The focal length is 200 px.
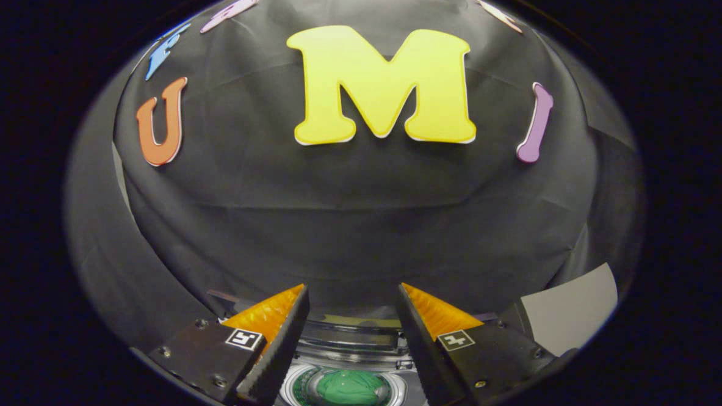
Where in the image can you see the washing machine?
(342,355)

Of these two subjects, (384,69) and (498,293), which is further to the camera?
(498,293)

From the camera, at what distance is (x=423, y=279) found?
579 millimetres

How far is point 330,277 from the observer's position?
56.4cm

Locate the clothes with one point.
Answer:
(350, 391)

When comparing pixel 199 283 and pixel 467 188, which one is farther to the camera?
pixel 199 283

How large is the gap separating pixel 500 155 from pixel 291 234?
563mm

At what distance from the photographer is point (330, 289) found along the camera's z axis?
0.594 meters

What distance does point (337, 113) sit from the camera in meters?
0.320

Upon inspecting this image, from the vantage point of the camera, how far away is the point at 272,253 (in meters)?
0.514

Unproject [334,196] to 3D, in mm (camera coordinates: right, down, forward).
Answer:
(-56, -15, 417)

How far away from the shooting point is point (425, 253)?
51.5cm

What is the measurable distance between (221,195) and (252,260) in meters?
0.268

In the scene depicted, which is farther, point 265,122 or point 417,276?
point 417,276

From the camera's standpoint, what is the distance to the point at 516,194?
419mm

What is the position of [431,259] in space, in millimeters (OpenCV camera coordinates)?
(209, 187, 530)

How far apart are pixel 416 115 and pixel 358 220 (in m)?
0.288

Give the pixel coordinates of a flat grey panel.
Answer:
[571, 312]

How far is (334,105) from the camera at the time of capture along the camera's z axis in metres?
0.312

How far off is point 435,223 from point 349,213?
214 mm
